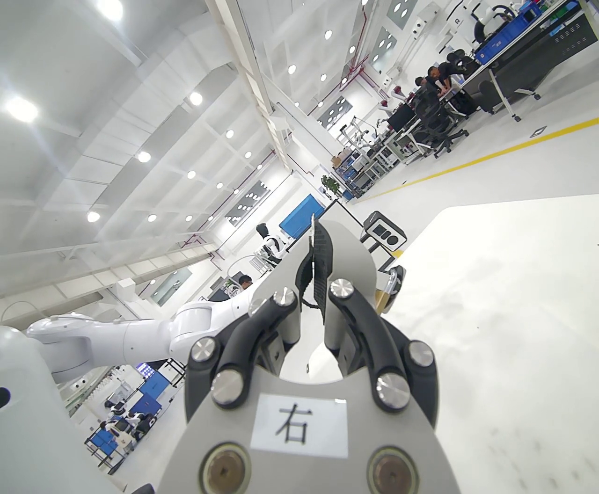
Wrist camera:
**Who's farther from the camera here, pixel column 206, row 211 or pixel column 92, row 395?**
Pixel column 206, row 211

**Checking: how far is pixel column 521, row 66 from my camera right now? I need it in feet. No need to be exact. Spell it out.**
Seven feet

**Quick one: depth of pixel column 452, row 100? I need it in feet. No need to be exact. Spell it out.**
Fourteen feet

